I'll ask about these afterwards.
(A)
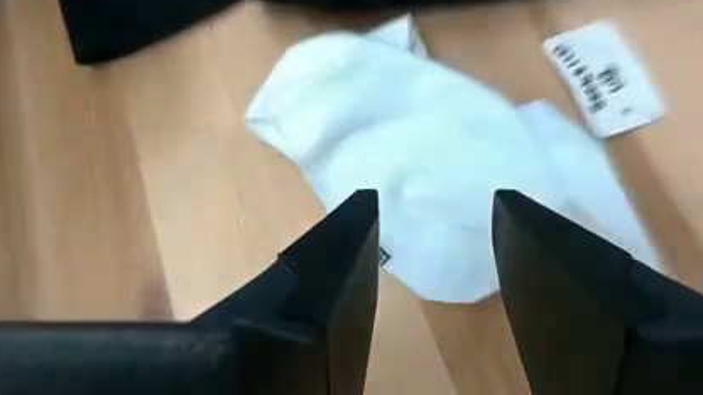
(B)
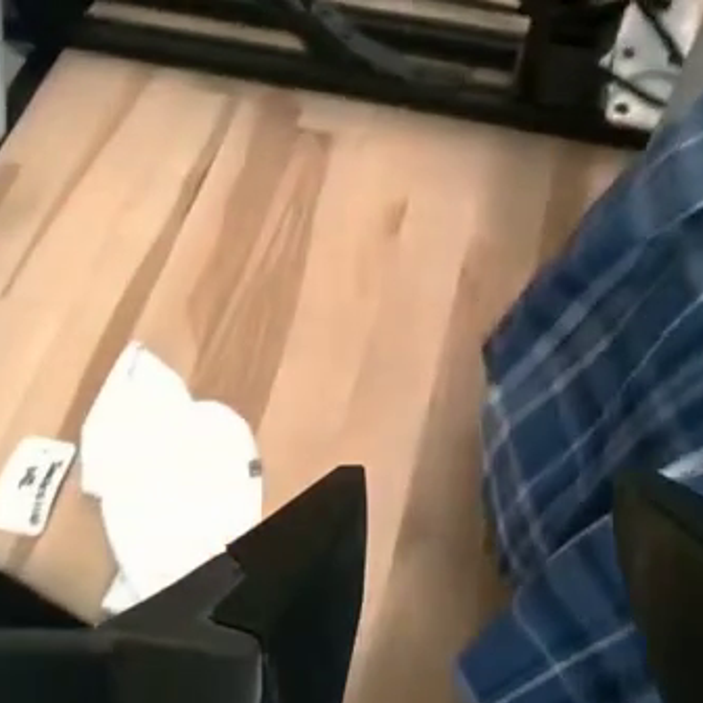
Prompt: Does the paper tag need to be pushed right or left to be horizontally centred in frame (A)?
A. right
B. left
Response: B

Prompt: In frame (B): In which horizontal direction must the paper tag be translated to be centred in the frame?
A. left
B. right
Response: B

